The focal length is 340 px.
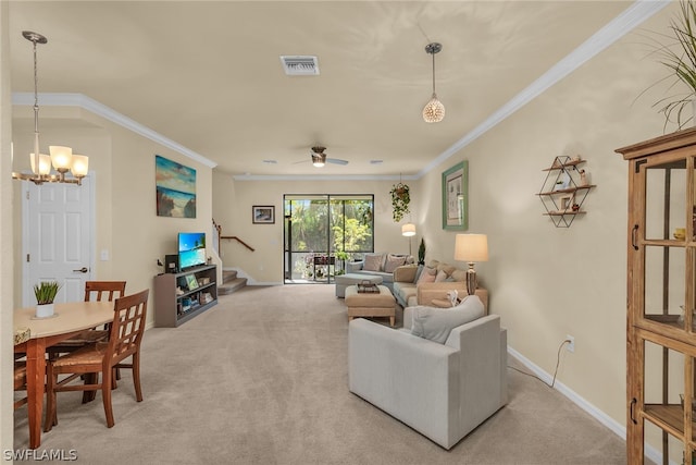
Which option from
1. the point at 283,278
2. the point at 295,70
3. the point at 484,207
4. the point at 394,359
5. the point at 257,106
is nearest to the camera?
the point at 394,359

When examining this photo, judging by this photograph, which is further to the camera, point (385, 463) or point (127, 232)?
point (127, 232)

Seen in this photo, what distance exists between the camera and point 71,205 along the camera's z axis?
4031 mm

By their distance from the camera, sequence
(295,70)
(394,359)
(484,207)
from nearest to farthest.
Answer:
(394,359) < (295,70) < (484,207)

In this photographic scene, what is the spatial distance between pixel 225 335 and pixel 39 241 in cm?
245

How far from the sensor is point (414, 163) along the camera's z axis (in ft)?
23.6

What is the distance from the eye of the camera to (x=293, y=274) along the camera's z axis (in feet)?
29.3

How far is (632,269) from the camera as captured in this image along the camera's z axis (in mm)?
1624

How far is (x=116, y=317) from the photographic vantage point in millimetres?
2436

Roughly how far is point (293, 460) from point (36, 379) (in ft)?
5.86

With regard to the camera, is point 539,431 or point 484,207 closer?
point 539,431

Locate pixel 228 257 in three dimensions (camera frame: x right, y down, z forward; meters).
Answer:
(-3.12, 0.66, 8.84)

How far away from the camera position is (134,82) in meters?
3.19

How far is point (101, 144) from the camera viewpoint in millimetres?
4066

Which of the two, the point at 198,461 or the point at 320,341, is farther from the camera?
the point at 320,341

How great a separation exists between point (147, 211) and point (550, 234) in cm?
503

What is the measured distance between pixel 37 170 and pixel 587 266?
4.38 metres

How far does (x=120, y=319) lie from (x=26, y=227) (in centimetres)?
262

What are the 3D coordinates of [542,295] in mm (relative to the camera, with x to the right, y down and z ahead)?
(1853, 602, 3219)

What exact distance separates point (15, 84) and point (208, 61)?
2.10m

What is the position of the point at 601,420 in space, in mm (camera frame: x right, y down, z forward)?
(1861, 1379, 2471)

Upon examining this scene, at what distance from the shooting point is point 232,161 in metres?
6.93

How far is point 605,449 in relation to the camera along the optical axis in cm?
219
